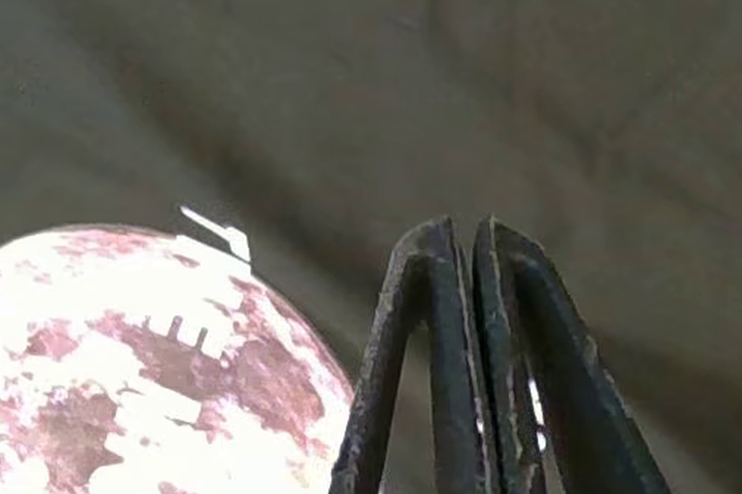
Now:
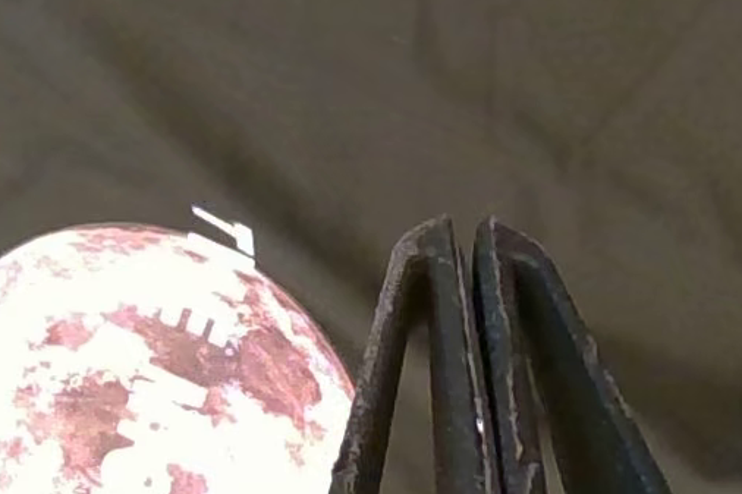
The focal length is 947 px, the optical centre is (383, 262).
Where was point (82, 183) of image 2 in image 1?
[63, 181]
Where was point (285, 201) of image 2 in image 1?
[284, 201]
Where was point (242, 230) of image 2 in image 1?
[236, 233]
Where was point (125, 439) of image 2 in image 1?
[113, 455]
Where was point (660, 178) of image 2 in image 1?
[697, 174]
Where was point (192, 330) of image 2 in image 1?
[184, 340]
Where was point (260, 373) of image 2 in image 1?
[258, 386]
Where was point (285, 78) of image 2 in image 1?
[282, 64]
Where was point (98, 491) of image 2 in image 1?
out of view
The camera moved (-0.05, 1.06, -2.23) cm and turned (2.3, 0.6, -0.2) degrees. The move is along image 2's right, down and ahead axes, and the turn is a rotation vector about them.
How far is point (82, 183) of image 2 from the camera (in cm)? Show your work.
In image 1: (63, 181)
Lens distortion: small
Without the rotation = (63, 181) rotated by (-2.3, -0.6, 0.2) degrees = (53, 218)
Disparity in y = 218 − 183 = 35 px
Pixels from centre = 218 − 262 = -44 px
Depth = (focal length × move down − pixels from centre × move ahead) ÷ disparity = (947 × 1.06 − (-44) × (-2.23)) ÷ 35 = (1003.82 − 98.12) ÷ 35 = 905.7 ÷ 35 = 25.9 cm
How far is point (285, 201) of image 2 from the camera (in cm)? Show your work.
In image 1: (284, 201)
Lens distortion: small
Without the rotation = (284, 201) rotated by (-2.3, -0.6, 0.2) degrees = (274, 239)
Disparity in y = 239 − 201 = 38 px
Pixels from centre = 239 − 262 = -23 px
Depth = (focal length × move down − pixels from centre × move ahead) ÷ disparity = (947 × 1.06 − (-23) × (-2.23)) ÷ 38 = (1003.82 − 51.29) ÷ 38 = 952.53 ÷ 38 = 25.1 cm
